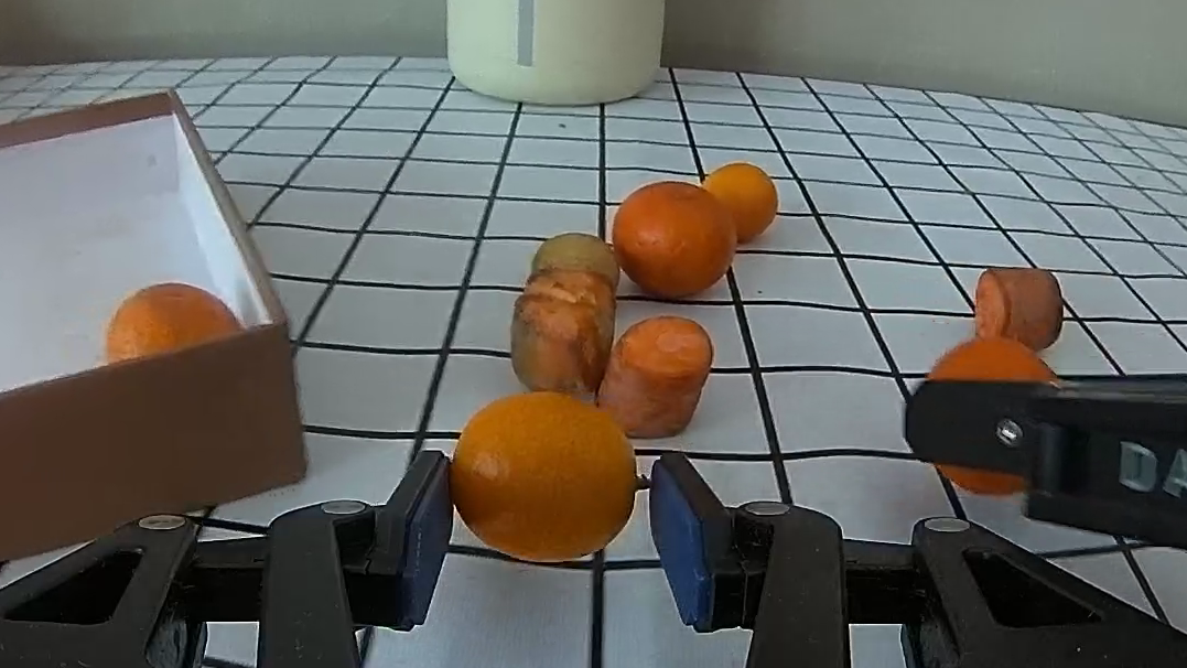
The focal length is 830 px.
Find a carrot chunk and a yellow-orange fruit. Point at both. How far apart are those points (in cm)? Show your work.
Carrot chunk: at (658, 374), depth ≈ 20.8 cm
Yellow-orange fruit: at (542, 475), depth ≈ 13.7 cm
Offset across the image ≈ 3.0 cm
Depth offset = 20.8 − 13.7 = 7.1 cm
Total distance = √(offset across the image² + depth offset²) = √(3.0² + 7.1²) = 7.7 cm
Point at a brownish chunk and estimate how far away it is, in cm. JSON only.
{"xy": [563, 335], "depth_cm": 21.6}
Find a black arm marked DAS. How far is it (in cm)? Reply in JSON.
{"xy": [1184, 472], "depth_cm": 7.9}
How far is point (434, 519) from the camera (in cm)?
12.1
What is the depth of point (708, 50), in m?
0.58
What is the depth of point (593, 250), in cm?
26.3
